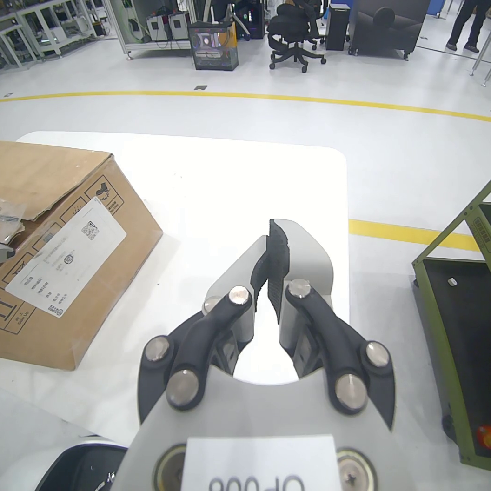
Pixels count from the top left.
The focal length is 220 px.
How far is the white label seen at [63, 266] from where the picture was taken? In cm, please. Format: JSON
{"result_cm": 24.9}

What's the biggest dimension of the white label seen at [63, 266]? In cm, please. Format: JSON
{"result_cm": 13.1}

